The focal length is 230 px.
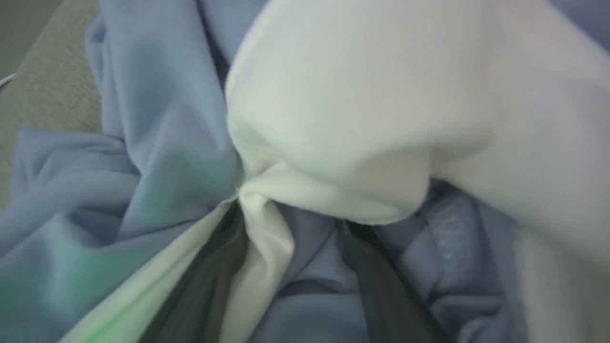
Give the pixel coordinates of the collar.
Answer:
(357, 95)

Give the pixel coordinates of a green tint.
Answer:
(109, 324)

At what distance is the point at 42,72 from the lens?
0.415ft

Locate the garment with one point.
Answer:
[157,143]

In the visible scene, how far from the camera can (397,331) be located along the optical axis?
5.1cm

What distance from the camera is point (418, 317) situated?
0.049 meters
